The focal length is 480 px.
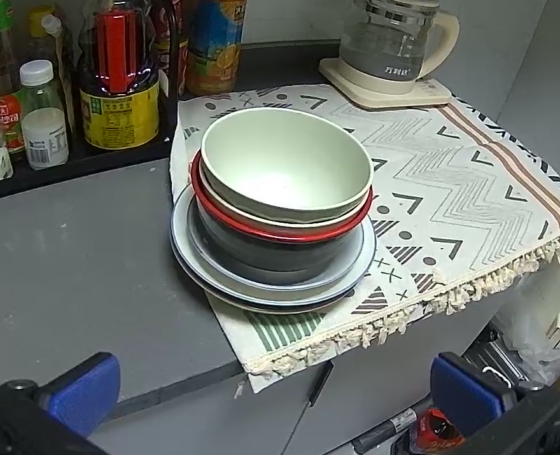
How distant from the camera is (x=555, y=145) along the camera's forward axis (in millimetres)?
1213

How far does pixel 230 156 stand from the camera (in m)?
0.44

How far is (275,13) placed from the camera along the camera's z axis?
29.72 inches

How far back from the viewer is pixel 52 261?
44.0 cm

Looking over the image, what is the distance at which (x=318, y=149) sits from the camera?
0.46 m

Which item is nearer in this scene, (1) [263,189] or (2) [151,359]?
(2) [151,359]

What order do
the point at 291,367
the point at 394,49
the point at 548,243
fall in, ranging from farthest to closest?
the point at 394,49
the point at 548,243
the point at 291,367

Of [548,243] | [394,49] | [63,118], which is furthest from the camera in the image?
[394,49]

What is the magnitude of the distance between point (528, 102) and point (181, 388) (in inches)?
51.59

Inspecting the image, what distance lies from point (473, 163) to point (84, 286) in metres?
0.57

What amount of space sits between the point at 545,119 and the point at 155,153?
116.3 centimetres

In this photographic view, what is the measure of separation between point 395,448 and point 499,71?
1070mm

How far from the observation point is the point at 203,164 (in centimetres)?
37.3

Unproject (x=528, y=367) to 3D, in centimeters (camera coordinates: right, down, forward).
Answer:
(60.0, 33.3, 99.7)

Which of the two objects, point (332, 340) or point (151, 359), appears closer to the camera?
point (151, 359)

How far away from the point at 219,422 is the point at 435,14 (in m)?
0.68

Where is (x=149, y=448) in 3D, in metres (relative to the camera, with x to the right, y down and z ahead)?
(-0.143, 0.240, 0.466)

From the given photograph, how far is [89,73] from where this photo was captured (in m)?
0.49

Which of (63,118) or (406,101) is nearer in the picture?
(63,118)

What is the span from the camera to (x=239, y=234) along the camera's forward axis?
1.227 feet

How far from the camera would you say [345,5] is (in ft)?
2.65

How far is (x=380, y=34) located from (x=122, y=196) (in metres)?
0.46

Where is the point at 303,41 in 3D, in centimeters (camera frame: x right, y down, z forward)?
(4.2, -33.7, 81.7)
